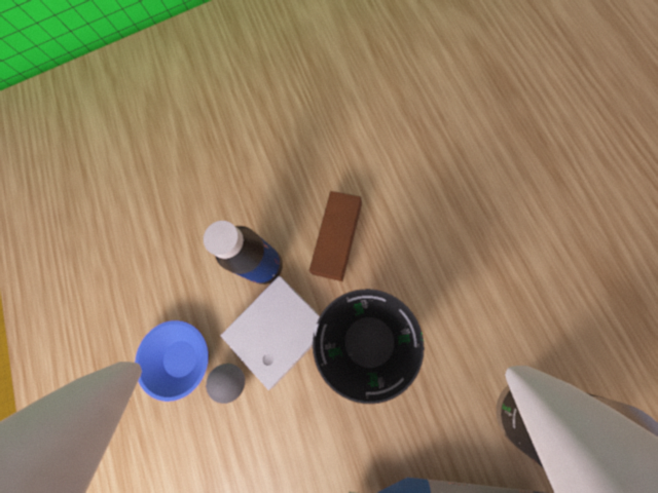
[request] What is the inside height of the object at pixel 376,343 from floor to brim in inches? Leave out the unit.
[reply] 5
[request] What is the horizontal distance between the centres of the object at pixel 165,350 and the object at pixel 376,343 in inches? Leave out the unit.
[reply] 8
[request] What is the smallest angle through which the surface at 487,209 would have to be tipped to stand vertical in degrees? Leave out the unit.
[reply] 90
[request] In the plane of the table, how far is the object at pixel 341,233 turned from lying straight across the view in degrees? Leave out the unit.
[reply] 76
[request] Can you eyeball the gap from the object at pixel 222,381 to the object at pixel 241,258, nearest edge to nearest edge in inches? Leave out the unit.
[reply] 4
